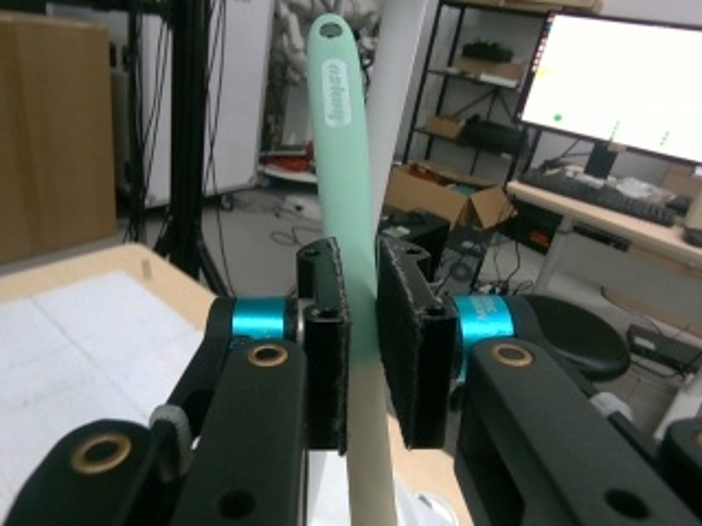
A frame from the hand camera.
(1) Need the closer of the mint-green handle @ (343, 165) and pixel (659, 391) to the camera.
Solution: Between the mint-green handle @ (343, 165) and pixel (659, 391), the lens is nearest to the mint-green handle @ (343, 165).
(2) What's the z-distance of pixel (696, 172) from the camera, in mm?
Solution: From the lens, pixel (696, 172) is about 1446 mm away.
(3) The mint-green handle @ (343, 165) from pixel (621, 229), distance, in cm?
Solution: The direct distance between the mint-green handle @ (343, 165) and pixel (621, 229) works out to 142.5 cm.
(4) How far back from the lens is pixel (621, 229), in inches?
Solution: The z-distance from the camera to pixel (621, 229) is 52.6 in.
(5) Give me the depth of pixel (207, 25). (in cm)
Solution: Relative to the camera, pixel (207, 25) sits at a depth of 124.2 cm.
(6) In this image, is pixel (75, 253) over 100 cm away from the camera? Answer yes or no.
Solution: yes
